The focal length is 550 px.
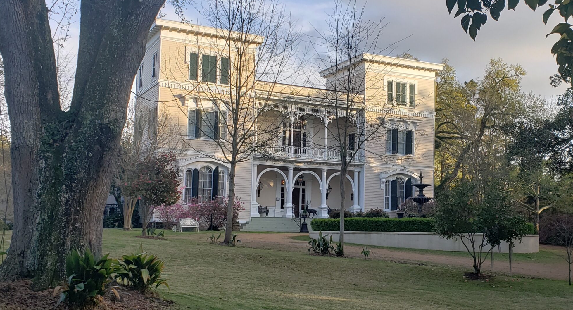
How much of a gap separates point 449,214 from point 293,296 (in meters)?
6.03

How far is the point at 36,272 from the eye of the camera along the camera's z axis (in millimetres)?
6374

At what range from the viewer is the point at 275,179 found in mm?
33407

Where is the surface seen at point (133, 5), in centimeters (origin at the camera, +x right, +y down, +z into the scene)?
(-192, -187, 688)

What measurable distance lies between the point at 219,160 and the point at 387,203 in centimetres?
1345

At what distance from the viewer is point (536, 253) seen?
2141 centimetres

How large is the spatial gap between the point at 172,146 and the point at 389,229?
470 inches

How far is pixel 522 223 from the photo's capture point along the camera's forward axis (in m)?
13.0

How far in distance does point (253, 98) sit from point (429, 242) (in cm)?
862

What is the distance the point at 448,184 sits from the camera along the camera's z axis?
32043 millimetres

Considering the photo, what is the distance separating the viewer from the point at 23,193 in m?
6.57

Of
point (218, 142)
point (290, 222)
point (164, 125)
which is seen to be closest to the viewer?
point (218, 142)

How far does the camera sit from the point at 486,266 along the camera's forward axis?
53.3 ft

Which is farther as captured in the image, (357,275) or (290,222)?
(290,222)

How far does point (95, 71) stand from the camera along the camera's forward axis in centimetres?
669

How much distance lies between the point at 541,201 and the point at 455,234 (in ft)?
59.5

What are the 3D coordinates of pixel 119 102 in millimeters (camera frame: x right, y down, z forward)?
(-2044, -647, 6742)

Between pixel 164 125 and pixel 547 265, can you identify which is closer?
pixel 547 265

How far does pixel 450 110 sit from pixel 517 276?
28332 millimetres

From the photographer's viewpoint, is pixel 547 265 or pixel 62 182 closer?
pixel 62 182

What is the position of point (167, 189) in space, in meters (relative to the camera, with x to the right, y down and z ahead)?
(-4.37, 1.27, 20.27)

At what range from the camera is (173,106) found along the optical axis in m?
27.9

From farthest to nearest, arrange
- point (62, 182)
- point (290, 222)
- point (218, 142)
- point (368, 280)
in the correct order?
point (290, 222) > point (218, 142) > point (368, 280) > point (62, 182)
